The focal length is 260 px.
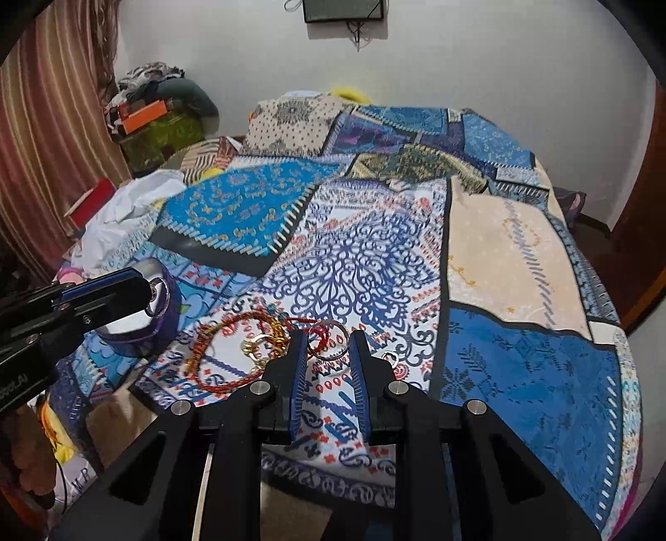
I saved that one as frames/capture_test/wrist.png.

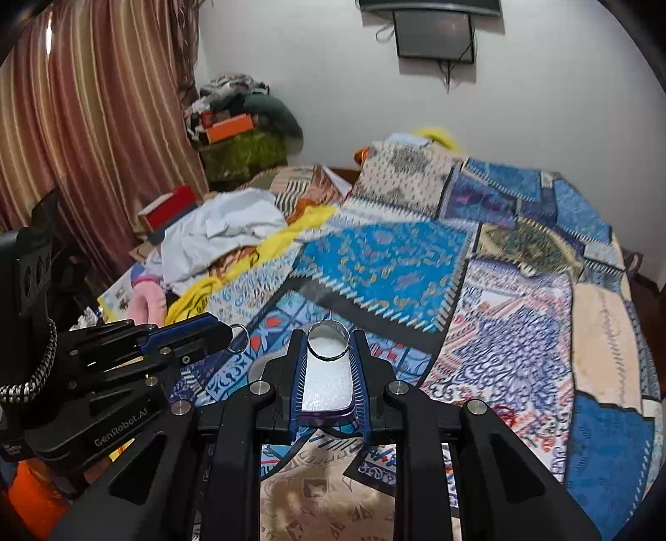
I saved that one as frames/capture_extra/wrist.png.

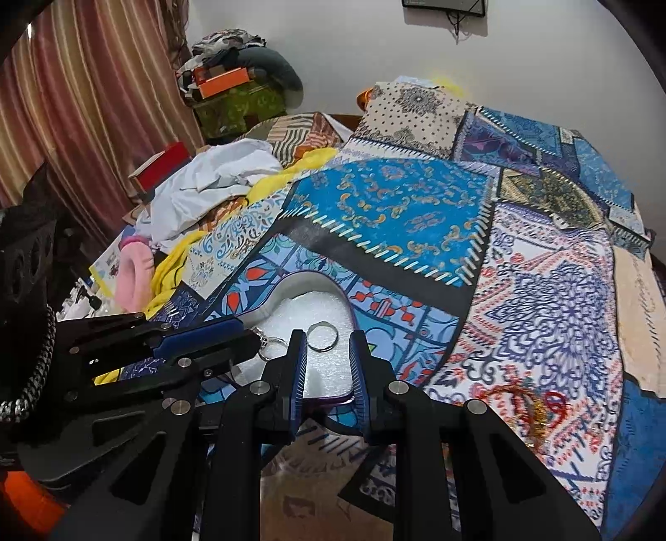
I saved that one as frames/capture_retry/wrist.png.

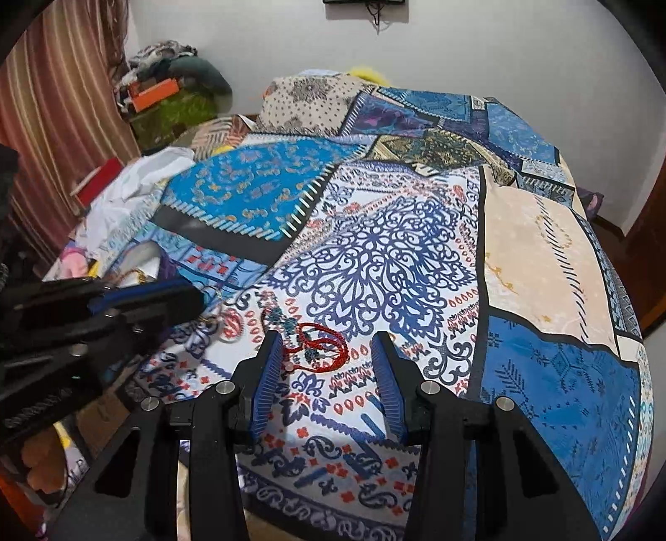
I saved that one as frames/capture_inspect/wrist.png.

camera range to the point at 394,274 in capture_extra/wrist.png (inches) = 13
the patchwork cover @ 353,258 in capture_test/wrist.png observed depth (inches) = 7
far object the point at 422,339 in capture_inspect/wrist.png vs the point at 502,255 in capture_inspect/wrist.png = point at 502,255 in capture_inspect/wrist.png
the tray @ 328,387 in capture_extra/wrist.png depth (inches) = 8
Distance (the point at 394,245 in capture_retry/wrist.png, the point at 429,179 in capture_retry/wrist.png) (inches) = 6
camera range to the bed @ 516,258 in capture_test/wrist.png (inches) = 8
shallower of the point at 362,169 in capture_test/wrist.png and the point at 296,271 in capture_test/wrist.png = point at 296,271 in capture_test/wrist.png
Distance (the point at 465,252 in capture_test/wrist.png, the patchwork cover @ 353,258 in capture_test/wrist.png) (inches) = 4
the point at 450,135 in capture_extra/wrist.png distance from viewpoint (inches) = 46
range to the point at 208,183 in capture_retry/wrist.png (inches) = 24
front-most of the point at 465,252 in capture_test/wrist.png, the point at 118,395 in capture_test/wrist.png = point at 118,395 in capture_test/wrist.png
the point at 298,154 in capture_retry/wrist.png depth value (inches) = 32
